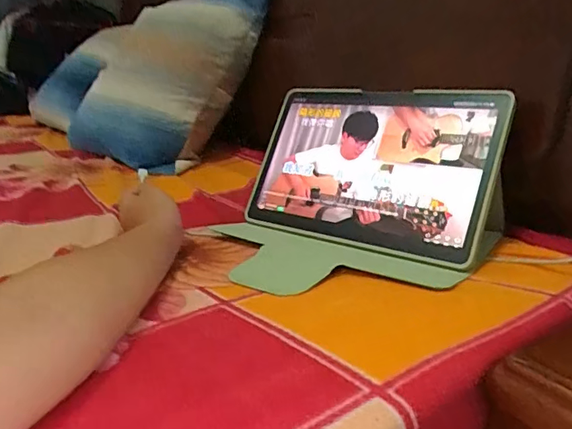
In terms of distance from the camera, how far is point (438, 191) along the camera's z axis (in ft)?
1.697

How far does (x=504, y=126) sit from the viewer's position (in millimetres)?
513

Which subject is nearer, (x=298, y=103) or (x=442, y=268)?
(x=442, y=268)

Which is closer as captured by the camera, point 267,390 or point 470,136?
point 267,390

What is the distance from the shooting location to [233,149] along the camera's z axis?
1077 mm

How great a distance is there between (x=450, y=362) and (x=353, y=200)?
277mm

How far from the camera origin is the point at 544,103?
1.731 feet

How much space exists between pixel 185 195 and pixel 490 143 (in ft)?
1.535

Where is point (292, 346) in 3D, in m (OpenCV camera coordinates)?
(0.004, 0.093, 0.345)

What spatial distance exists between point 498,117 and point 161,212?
371mm

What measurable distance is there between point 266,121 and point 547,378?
3.203ft

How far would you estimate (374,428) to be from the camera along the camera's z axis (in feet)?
0.907

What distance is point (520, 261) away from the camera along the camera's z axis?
1.598ft

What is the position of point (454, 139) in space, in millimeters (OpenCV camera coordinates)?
(182, -81, 532)

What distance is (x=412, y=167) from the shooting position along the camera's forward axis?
1.797 ft

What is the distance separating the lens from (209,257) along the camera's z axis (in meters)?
0.535

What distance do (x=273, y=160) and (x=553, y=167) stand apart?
1.129ft

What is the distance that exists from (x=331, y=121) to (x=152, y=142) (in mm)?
492

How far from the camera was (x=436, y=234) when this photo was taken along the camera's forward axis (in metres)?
0.509

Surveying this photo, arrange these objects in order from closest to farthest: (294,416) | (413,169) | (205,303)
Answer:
(294,416) < (205,303) < (413,169)

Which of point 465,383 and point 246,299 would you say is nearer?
point 465,383

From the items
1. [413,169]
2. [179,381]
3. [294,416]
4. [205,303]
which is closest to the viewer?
[294,416]

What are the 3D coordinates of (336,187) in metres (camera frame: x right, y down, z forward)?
(0.061, -0.032, 0.591)
